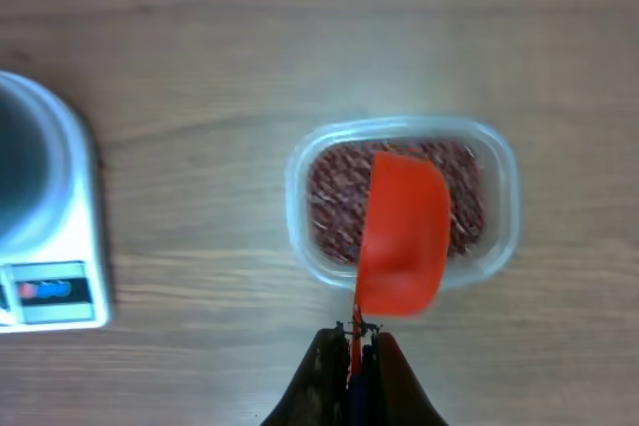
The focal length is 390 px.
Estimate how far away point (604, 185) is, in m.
0.33
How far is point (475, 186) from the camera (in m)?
0.29
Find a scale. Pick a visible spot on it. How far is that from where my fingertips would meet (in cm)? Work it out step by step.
Where the fingertips would meet: pixel (366, 352), depth ≈ 9.5 cm
Scale: pixel (47, 252), depth ≈ 32.0 cm
Forward = object depth − fingertip depth = 32.0 − 9.5 = 22.5 cm
Right of the fingertips ≈ -26.9 cm
Down from the fingertips ≈ 0.0 cm
Distance = √(forward² + right² + down²) = √(22.5² + (-26.9)² + 0.0²) = 35.1 cm
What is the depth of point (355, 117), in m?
0.33
